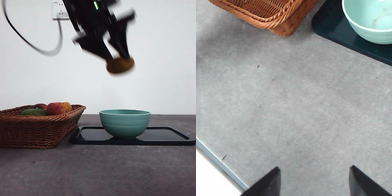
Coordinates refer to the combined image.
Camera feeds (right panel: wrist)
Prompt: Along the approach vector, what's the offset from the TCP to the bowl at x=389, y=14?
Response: 288 millimetres

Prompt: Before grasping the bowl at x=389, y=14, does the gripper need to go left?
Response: No

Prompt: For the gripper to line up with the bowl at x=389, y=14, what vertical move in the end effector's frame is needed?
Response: Up 85 millimetres

